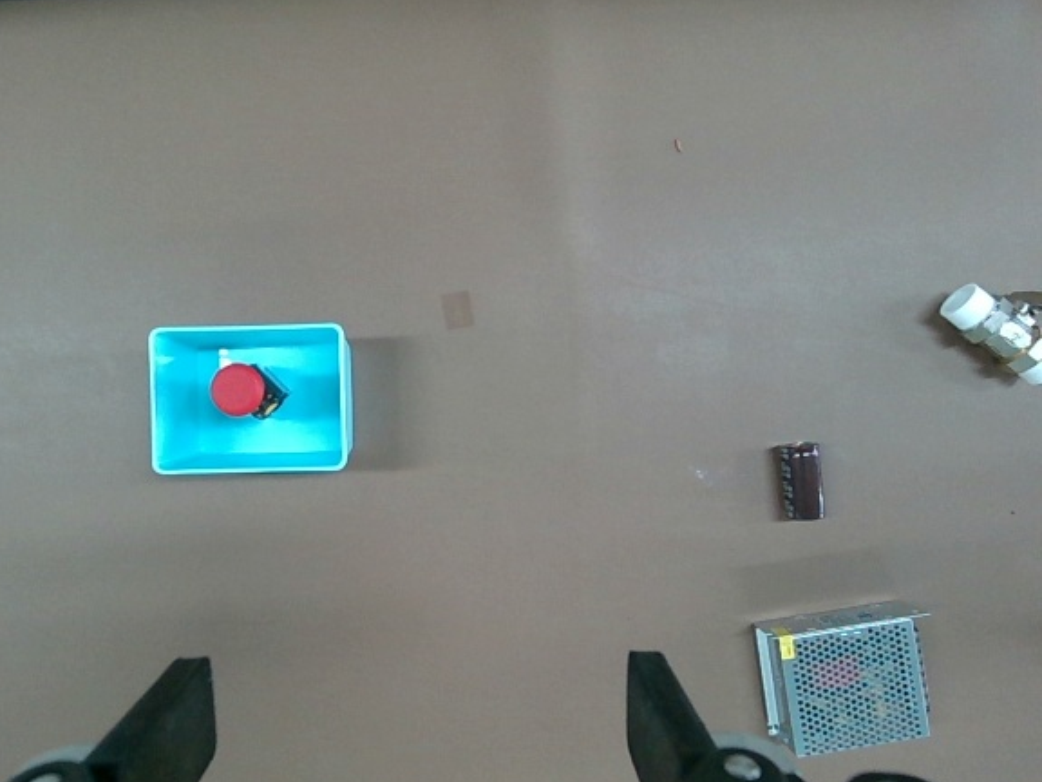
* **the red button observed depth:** 51 cm
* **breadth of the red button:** 4 cm
